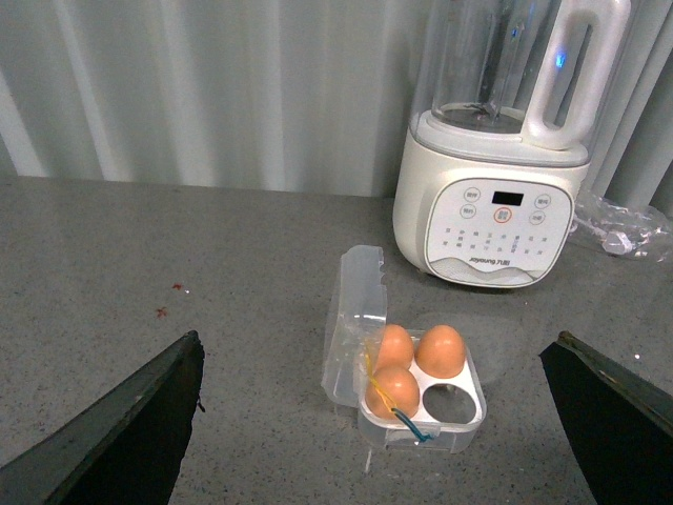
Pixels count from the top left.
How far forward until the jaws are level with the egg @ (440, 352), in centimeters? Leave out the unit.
18.7
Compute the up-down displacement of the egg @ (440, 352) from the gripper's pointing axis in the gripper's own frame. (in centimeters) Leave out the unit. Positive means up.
-17.4
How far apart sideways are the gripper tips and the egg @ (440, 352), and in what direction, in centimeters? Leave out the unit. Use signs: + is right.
+7.9
